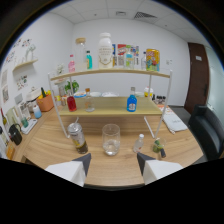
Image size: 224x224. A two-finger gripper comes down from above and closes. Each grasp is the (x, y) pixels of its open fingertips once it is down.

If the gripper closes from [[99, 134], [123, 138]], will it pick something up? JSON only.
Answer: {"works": true}

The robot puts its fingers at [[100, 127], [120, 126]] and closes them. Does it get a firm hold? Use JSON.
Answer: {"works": false, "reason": "misses"}

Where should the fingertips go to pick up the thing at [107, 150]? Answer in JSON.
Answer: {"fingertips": [[99, 135], [122, 135]]}

